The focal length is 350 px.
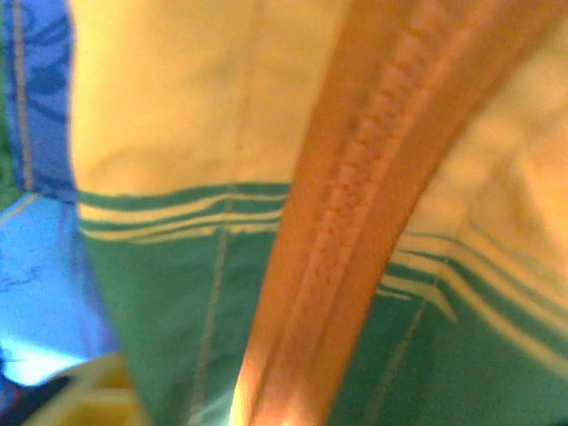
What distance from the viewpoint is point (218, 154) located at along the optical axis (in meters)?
0.08

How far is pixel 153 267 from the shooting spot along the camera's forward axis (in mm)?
79

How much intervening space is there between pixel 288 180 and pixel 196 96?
0.099 feet

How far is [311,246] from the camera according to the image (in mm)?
88

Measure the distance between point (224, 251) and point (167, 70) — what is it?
0.150 feet

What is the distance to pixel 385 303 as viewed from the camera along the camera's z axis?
0.09 metres

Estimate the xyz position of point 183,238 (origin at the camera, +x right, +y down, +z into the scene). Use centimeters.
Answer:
(-2.2, 0.5, 8.1)

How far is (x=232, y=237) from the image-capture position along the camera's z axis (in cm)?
8.4

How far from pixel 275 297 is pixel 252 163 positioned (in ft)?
0.11

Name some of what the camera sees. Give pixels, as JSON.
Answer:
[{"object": "zipper", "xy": [355, 223]}]

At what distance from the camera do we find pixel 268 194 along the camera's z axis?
86 millimetres

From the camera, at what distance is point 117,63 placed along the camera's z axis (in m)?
0.08

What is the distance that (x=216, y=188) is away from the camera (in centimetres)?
8.1

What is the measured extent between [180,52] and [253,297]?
0.204 feet

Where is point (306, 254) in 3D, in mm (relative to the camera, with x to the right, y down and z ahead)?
(7, 10, 88)
